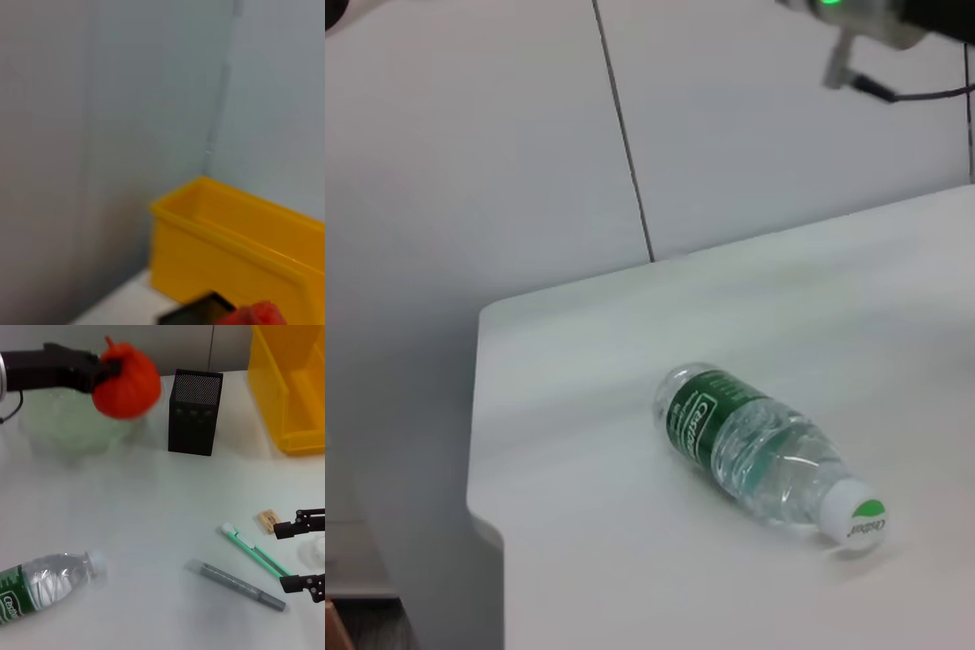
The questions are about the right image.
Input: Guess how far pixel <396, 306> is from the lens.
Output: 0.898 metres.
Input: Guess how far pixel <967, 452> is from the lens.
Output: 0.484 metres.
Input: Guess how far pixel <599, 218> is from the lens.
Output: 0.903 metres.
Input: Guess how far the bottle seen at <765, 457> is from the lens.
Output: 0.439 metres.
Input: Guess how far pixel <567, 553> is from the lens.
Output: 0.477 metres.
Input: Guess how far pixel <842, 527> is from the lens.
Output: 0.396 metres.
